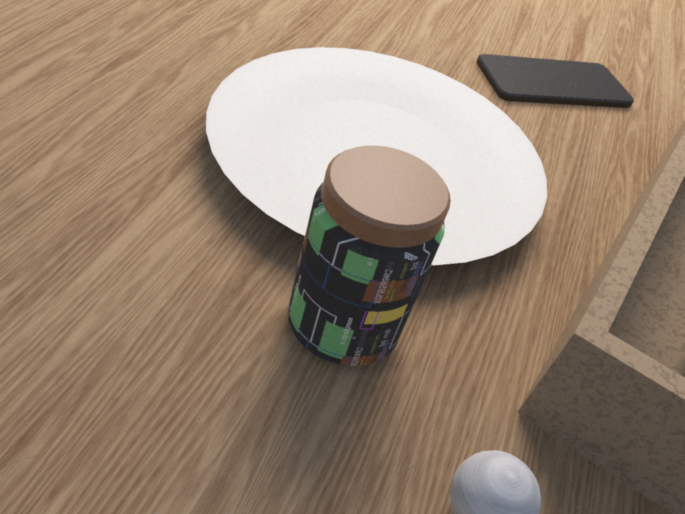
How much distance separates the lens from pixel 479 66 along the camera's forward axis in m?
0.68

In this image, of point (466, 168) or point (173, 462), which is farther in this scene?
point (466, 168)

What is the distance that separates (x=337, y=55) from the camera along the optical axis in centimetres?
60.1

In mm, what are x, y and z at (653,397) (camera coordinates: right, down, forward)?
(153, 69, 334)

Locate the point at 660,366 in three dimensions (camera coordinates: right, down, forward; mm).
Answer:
(158, 54, 337)

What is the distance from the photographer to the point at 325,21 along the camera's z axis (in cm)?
68.3

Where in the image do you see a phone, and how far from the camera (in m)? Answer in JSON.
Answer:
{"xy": [553, 81], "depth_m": 0.675}

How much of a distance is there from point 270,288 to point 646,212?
242 millimetres

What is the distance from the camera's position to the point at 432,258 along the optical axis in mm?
343

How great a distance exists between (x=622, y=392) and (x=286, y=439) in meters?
0.17

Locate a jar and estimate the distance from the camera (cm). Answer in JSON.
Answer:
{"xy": [366, 253], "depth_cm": 32.3}

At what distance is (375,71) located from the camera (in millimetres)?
604

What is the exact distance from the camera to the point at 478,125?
57.9 centimetres

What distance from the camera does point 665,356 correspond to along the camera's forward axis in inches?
17.54

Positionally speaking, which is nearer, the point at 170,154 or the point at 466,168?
the point at 170,154

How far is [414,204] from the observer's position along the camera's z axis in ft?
1.07

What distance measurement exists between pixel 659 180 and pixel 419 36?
12.97 inches

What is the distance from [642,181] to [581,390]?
12.09 inches
